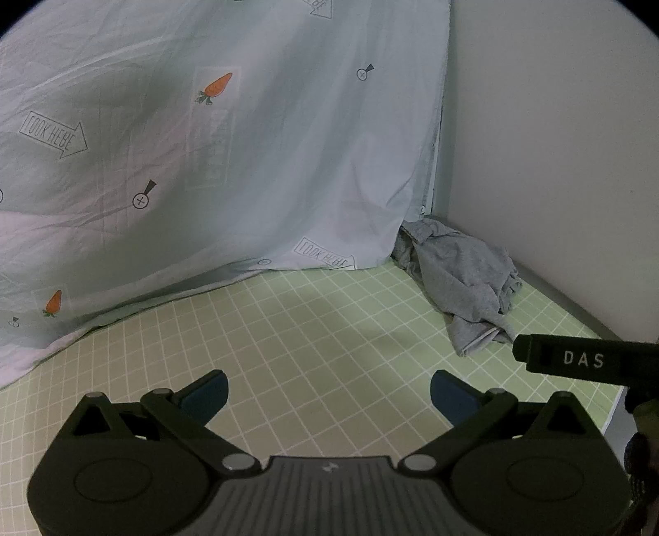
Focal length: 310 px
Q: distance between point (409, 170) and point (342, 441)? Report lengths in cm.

around 56.0 centimeters

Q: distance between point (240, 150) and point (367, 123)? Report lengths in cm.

around 26.5 centimeters

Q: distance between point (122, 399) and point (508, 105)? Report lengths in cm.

around 89.3 centimeters

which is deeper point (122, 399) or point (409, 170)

point (409, 170)

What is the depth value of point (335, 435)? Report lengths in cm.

around 35.7 centimeters

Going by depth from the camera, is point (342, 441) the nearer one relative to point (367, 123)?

yes

